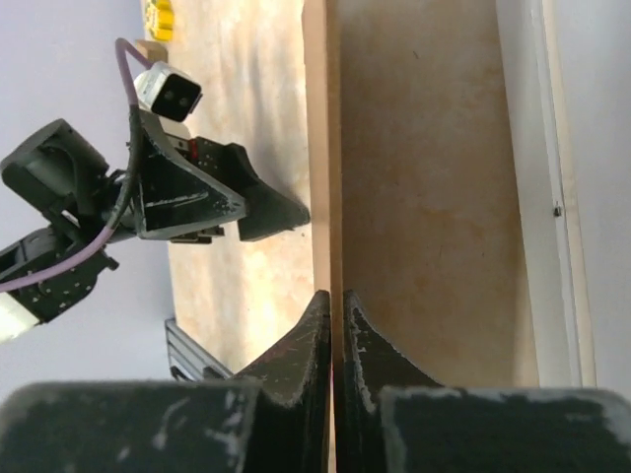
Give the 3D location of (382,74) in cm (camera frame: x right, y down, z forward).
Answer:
(4.7, -11.4, 29.6)

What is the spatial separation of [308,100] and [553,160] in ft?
0.71

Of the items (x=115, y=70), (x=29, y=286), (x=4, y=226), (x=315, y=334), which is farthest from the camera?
(x=115, y=70)

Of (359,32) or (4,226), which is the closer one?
(359,32)

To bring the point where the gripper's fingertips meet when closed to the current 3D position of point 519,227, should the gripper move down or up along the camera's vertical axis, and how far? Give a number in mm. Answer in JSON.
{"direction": "up", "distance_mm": 27}

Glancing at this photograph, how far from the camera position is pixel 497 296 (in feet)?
0.80

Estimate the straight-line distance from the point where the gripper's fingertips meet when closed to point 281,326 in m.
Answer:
0.34

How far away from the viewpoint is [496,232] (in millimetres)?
240

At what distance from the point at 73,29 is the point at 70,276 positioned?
50.9 centimetres

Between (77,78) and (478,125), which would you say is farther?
(77,78)

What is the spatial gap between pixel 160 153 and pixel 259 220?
0.12 m

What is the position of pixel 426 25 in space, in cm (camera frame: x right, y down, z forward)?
(6.9, -13.1, 25.9)

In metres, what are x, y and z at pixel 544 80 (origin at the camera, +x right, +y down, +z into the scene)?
(0.115, -0.079, 0.204)

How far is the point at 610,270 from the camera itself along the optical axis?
191 mm

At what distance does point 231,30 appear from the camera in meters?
0.47

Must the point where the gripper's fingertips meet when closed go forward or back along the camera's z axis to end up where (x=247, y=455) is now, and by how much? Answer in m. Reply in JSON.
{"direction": "back", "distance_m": 0.116}

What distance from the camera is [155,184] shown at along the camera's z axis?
1.097 ft

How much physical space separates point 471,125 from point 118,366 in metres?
0.80

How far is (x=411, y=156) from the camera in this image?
0.933 feet

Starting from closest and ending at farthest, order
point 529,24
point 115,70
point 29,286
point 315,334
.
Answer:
1. point 315,334
2. point 529,24
3. point 29,286
4. point 115,70

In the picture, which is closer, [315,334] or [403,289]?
[315,334]

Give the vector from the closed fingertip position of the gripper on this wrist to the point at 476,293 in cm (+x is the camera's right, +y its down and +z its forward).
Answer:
(9.2, 1.4, 10.8)

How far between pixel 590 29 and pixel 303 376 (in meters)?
0.21

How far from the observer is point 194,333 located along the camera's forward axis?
72.6 cm

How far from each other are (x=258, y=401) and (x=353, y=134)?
310 mm

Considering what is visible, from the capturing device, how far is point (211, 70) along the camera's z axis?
1.719 ft

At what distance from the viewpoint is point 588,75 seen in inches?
7.40
